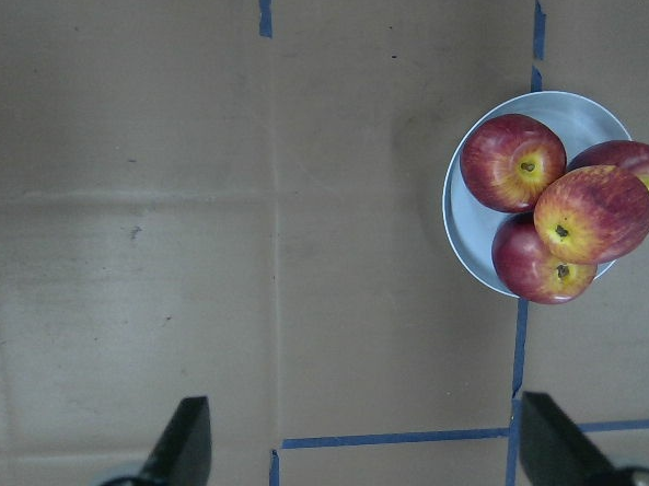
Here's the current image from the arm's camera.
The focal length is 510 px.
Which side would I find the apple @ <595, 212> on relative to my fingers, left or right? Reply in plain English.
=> The apple @ <595, 212> is positioned to the gripper's right.
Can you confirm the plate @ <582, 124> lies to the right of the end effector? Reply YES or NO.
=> YES
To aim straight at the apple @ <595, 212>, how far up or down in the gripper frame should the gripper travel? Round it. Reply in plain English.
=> In the wrist camera image, the vertical offset of the apple @ <595, 212> from the gripper's pointing line is 0.05 meters up.
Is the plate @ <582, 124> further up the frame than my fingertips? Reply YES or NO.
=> YES.
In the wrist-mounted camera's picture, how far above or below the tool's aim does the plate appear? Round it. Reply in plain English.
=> In end-effector coordinates, the vertical delta from the gripper's pointing axis to the plate is 0.12 meters up.
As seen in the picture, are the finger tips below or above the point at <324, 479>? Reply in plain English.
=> The finger tips appear above the point at <324, 479> in the picture.
